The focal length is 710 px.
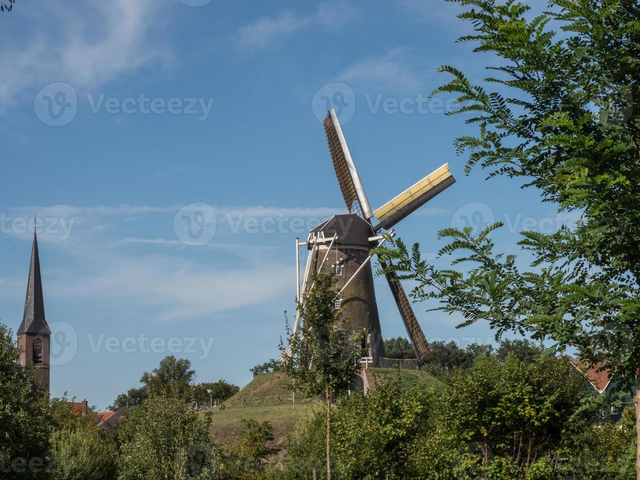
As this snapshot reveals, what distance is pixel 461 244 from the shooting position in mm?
6101

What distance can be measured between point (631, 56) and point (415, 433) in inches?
565

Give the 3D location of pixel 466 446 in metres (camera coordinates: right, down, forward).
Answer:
(3.54, 4.99, 17.07)

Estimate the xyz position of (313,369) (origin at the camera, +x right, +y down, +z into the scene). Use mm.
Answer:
(-160, 3196, 17500)

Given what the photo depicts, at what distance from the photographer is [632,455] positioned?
11.6 m

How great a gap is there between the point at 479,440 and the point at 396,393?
2609mm

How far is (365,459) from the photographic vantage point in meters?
17.3

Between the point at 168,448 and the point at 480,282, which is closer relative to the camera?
the point at 480,282

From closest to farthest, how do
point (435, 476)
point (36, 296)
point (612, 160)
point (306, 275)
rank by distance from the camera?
point (612, 160), point (435, 476), point (306, 275), point (36, 296)

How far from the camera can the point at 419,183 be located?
44785mm

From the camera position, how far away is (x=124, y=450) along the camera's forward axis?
25974 millimetres

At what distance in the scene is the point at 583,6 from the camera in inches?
234

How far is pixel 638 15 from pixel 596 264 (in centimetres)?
223

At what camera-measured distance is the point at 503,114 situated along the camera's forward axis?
629cm

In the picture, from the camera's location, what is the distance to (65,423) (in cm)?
3700

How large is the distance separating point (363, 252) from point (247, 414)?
12248mm

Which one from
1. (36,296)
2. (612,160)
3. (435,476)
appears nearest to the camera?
(612,160)

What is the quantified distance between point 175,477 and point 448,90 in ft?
50.4

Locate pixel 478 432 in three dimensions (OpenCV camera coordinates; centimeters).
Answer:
(393, 478, 1755)

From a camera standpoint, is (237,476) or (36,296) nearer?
(237,476)

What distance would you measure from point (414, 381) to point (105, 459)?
16.6 m

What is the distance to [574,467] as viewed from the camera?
631 inches

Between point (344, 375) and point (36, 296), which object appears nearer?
point (344, 375)
